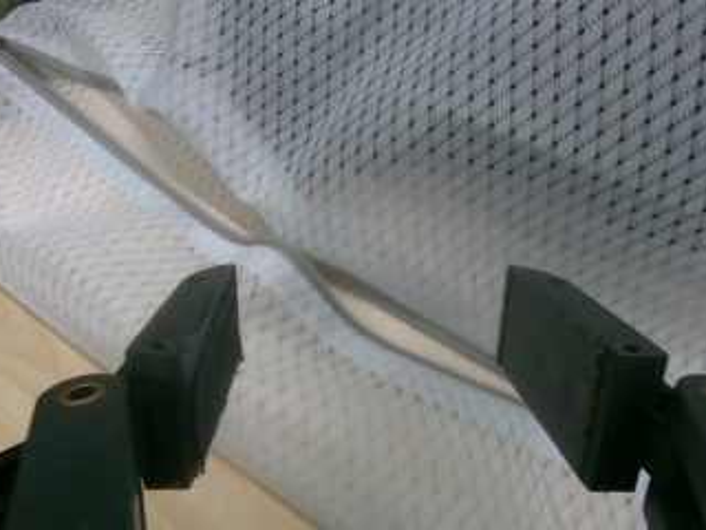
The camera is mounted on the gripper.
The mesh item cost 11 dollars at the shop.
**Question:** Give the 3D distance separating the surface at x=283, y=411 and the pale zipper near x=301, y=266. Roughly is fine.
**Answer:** About 2 inches.

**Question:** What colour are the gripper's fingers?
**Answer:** Black

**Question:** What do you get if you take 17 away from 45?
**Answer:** 28

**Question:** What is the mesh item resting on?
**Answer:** The mesh item is lying on a light wooden-looking surface.

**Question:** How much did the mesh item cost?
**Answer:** 11 dollars

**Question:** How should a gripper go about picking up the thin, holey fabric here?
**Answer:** Pinch a loose fold gently and lift slowly so the mesh doesn't snag or tear.

